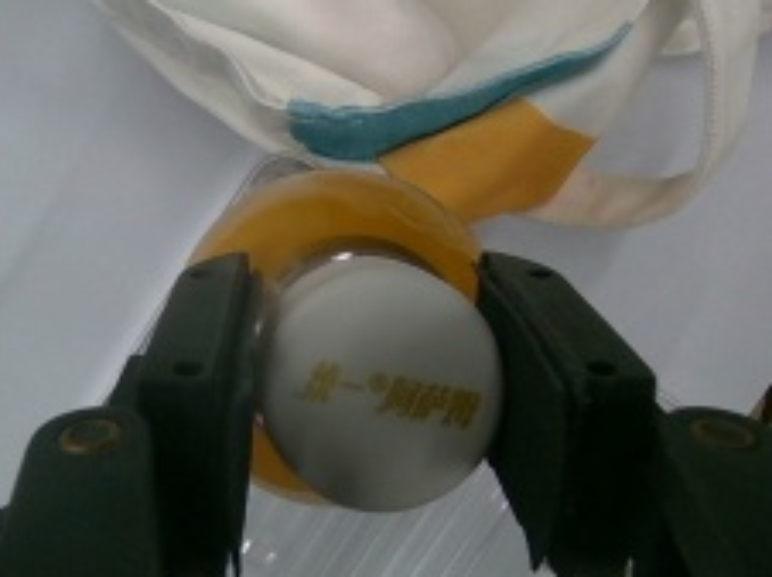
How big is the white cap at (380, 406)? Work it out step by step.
True span ≈ 3.0 cm
Endpoints: (366, 510), (401, 263)
Apparent span = √((401 − 366)² + (510 − 263)²) = 249 px
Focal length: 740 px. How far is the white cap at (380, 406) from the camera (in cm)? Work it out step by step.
Depth = focal length × true span ÷ apparent span = 740 × 3.0 ÷ 249 = 8.9 cm
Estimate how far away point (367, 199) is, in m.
0.122
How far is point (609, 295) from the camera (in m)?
0.284
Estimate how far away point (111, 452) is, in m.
0.068
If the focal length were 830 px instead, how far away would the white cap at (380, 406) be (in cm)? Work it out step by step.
Depth = focal length × true span ÷ apparent span = 830 × 3.0 ÷ 249 = 10.0 cm
